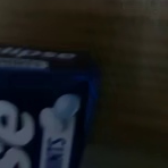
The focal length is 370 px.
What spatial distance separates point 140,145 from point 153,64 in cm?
2.6

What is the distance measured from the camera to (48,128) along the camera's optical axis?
0.293 feet

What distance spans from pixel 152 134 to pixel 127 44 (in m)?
0.029

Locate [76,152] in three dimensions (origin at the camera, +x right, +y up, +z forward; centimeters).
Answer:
(-0.2, -1.7, 9.3)

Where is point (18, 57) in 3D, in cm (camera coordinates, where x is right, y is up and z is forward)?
(-1.7, 0.7, 9.3)

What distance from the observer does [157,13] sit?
0.107 meters

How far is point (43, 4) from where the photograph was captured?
0.102m

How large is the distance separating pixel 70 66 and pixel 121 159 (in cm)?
4.1

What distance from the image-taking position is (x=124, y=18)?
10.6 centimetres

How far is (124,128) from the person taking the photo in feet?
0.379

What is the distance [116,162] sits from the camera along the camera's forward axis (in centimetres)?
11.9

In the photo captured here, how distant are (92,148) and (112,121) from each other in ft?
0.034

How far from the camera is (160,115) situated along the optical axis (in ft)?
0.380

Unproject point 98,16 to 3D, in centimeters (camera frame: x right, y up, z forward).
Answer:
(0.3, 1.9, 10.5)

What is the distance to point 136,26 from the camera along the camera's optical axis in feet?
0.352

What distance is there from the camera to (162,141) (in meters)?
0.119

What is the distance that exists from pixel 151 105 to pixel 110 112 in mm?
12
